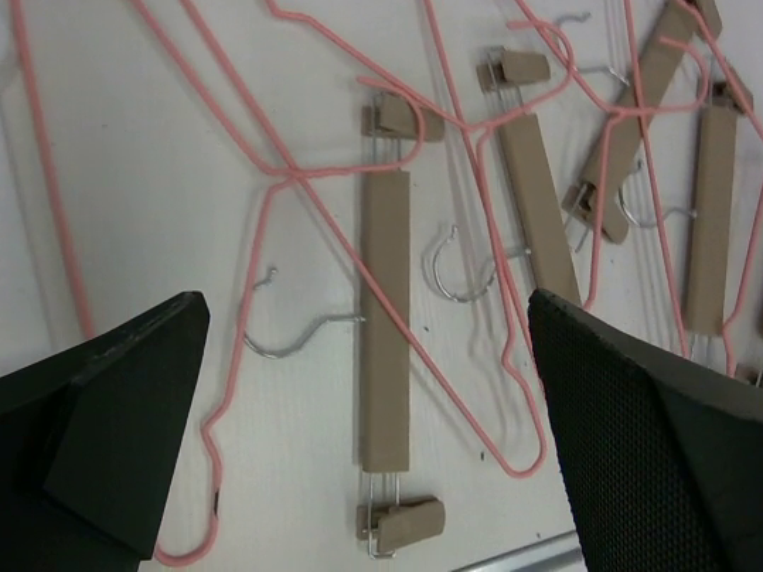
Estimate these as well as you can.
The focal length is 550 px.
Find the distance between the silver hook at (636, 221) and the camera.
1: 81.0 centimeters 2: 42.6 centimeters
2
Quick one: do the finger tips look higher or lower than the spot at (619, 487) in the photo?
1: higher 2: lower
1
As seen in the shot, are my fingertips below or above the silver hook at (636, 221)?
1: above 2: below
2
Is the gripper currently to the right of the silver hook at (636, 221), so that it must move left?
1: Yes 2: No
2
